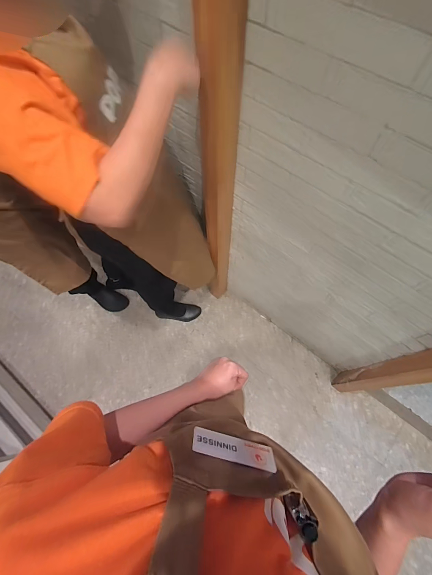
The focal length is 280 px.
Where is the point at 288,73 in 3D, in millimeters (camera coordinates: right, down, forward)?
(128, -380, 499)

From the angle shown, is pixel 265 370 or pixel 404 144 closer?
pixel 404 144

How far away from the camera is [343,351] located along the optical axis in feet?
3.860

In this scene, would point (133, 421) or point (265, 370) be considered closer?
point (133, 421)

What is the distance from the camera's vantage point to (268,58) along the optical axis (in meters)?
0.499

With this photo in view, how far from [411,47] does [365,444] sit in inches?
56.70

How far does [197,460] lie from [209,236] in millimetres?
833

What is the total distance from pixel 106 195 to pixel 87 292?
1.216 metres

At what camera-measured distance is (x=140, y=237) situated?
0.758m

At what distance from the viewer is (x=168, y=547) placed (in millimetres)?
160

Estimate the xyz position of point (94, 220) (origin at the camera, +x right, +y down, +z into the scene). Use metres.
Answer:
(-0.187, -0.104, 0.436)

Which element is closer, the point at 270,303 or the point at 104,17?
the point at 104,17

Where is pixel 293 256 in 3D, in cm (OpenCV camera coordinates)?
(25.0, -10.1, 90.8)

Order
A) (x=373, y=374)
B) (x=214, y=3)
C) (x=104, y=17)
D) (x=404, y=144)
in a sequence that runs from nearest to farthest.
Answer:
(x=214, y=3) < (x=404, y=144) < (x=104, y=17) < (x=373, y=374)

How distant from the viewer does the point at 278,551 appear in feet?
0.678

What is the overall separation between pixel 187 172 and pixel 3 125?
2.054 ft

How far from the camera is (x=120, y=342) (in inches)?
56.14

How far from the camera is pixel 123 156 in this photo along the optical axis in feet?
1.353

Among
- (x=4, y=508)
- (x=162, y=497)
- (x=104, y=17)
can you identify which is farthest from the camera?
(x=104, y=17)

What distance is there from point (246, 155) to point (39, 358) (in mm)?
1353

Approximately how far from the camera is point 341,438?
1.290 m

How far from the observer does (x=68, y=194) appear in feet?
1.351

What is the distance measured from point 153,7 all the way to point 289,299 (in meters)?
0.946
